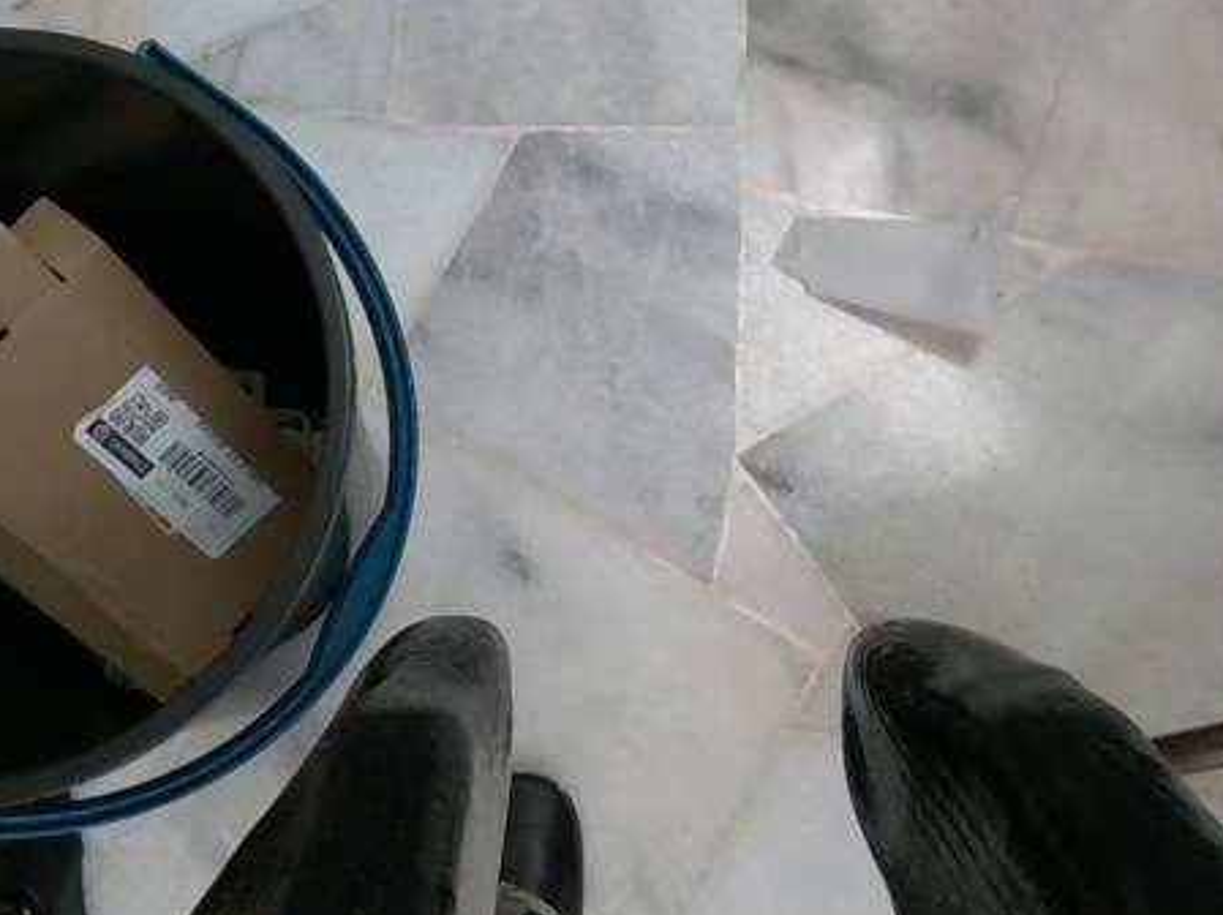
What's the grasp width for the white barcode label at (145, 437)? Report lengths in cm.

4.8 cm

What's the depth to the white barcode label at (145, 437)? Report lengths in cm.

55.1 cm

The length of the white barcode label at (145, 437) is what? Report lengths in cm.

9.5 cm

